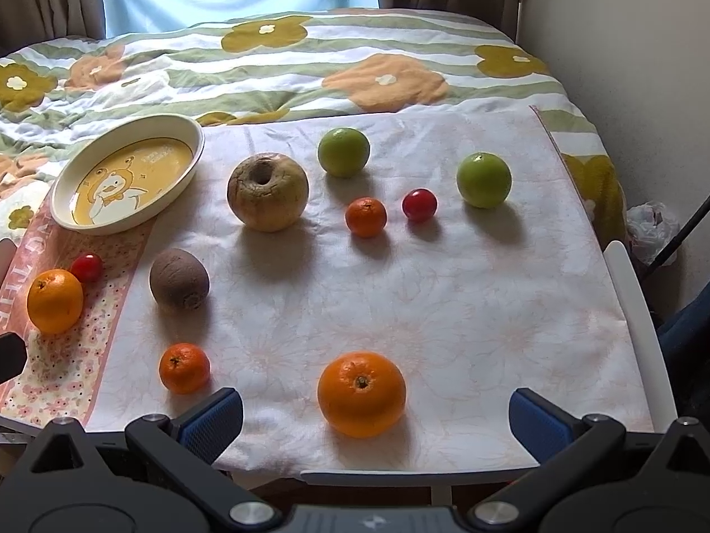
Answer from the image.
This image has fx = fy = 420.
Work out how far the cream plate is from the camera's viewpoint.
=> 17.2 in.
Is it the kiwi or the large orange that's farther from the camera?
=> The kiwi.
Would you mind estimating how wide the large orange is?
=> 2.3 in.
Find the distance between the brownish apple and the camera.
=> 13.2 in.
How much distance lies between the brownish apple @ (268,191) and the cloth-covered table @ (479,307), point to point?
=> 7.9 in.
